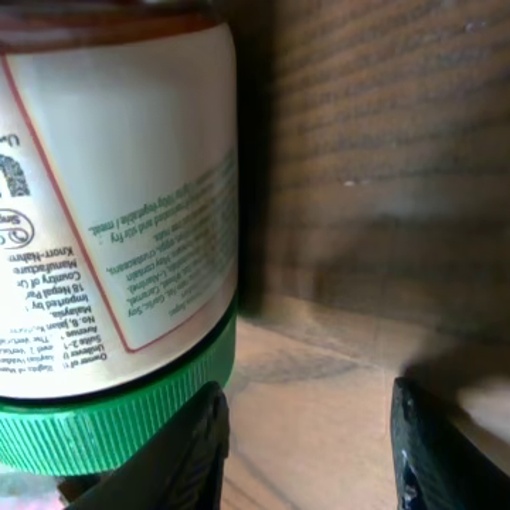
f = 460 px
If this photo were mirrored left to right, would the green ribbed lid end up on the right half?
Yes
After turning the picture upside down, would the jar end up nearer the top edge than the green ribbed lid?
No
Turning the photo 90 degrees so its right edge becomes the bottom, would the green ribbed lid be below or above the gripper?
Above
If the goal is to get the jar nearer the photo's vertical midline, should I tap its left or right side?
Left
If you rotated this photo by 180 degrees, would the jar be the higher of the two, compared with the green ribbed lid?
No
